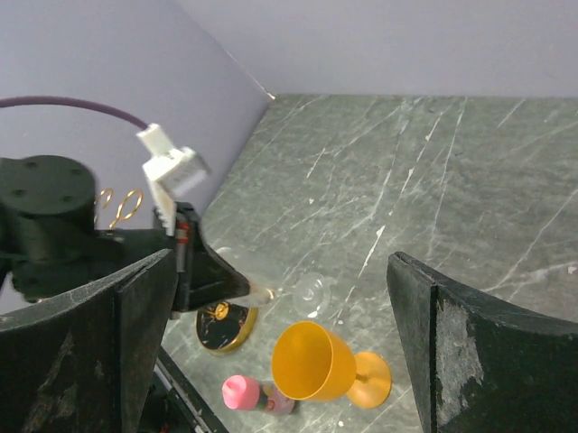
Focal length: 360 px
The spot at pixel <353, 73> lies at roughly 28.9 inches from the camera.
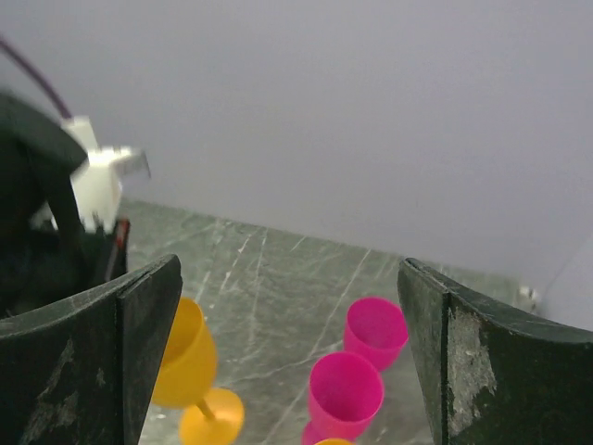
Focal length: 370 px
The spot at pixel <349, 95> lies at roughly 24.8 inches from the camera.
